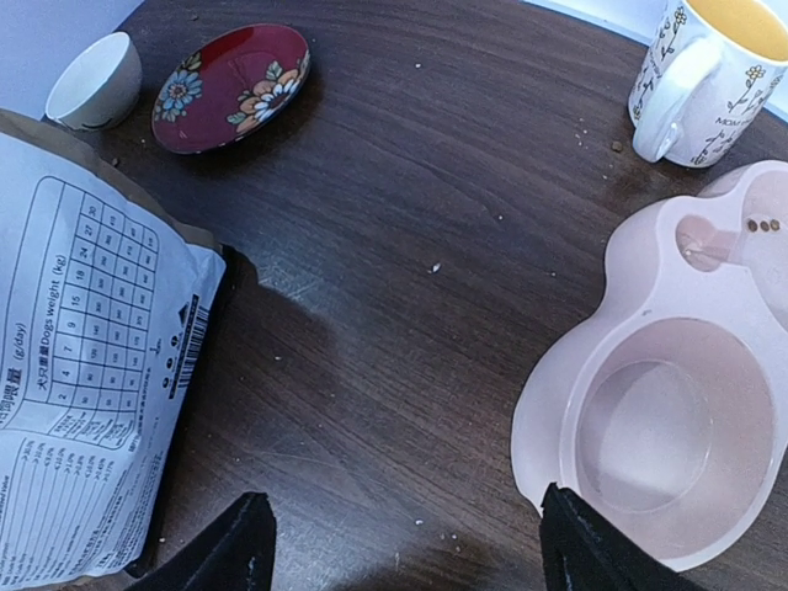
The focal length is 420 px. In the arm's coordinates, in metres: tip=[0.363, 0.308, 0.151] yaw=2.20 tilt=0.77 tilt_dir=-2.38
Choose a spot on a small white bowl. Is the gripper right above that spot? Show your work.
Small white bowl: pixel (94, 95)
Spot straight below the gripper: (438, 470)
Error right in the image ≈ -0.291 m
Error up in the image ≈ 0.291 m
Image right, in the arm's axes = (cos(yaw), sin(yaw)) = (cos(2.20), sin(2.20)) = (-0.589, 0.808)
Image up, in the arm's axes = (-sin(yaw), cos(yaw)) = (-0.808, -0.589)
Move = error right * image right + error up * image up = -0.291 * (-0.589, 0.808) + 0.291 * (-0.808, -0.589) = (-0.064, -0.407) m
Target = tip + move = (0.363, 0.308) + (-0.064, -0.407) = (0.299, -0.099) m
Distance to move = sqrt((-0.064)^2 + (-0.407)^2) = 0.412 m
Lined up (within 0.02 m)? 0.412 >= 0.02, so no
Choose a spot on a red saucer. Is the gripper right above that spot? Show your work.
Red saucer: pixel (228, 89)
Spot straight below the gripper: (438, 470)
Error right in the image ≈ -0.170 m
Error up in the image ≈ 0.304 m
Image right, in the arm's axes = (cos(yaw), sin(yaw)) = (cos(2.20), sin(2.20)) = (-0.589, 0.808)
Image up, in the arm's axes = (-sin(yaw), cos(yaw)) = (-0.808, -0.589)
Move = error right * image right + error up * image up = -0.170 * (-0.589, 0.808) + 0.304 * (-0.808, -0.589) = (-0.146, -0.316) m
Target = tip + move = (0.363, 0.308) + (-0.146, -0.316) = (0.217, -0.008) m
Distance to move = sqrt((-0.146)^2 + (-0.316)^2) = 0.348 m
Lined up (within 0.02 m)? 0.348 >= 0.02, so no
